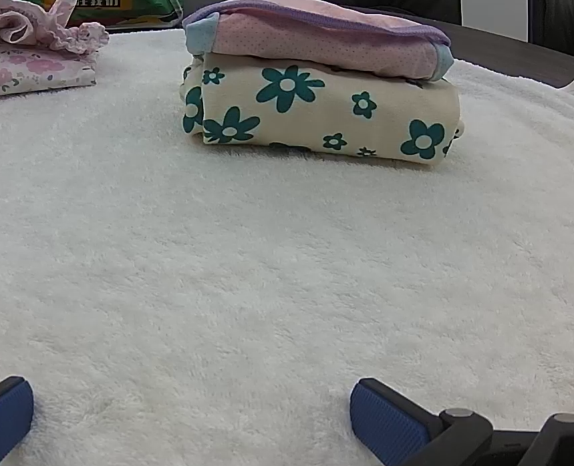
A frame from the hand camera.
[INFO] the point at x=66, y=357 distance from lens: 6.0 inches.
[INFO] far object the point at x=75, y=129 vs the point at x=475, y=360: The point at x=75, y=129.
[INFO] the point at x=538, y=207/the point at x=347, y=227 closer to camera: The point at x=347, y=227.
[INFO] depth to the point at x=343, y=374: 6.4 inches.
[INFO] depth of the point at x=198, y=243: 8.4 inches.
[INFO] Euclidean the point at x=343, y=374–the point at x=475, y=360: 2.1 inches.
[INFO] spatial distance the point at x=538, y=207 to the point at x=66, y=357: 10.8 inches.
